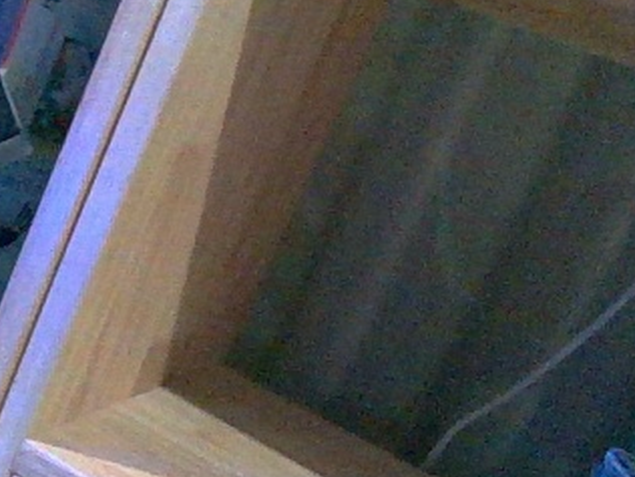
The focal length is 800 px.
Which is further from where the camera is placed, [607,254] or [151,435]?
[607,254]

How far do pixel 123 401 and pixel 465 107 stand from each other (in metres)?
0.406

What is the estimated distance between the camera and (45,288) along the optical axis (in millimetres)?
365

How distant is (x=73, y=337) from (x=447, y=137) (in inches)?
17.25

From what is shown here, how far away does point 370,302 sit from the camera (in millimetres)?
732

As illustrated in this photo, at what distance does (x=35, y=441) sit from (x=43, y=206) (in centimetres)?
11.5

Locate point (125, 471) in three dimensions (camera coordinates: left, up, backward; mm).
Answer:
(96, -118, -388)

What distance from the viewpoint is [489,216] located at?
2.340ft

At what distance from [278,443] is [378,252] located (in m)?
0.240

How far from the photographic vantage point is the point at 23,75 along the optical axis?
17.04 inches

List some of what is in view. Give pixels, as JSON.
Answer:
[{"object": "pale cable", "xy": [605, 314]}]

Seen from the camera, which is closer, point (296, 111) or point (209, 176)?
point (209, 176)

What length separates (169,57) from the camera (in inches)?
13.98

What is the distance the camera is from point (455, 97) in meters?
0.721

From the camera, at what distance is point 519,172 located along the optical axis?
70.8cm

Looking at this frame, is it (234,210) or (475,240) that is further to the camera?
(475,240)

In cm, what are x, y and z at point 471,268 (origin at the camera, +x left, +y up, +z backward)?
(-12.9, -2.7, -71.4)

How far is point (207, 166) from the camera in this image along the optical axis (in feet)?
1.424
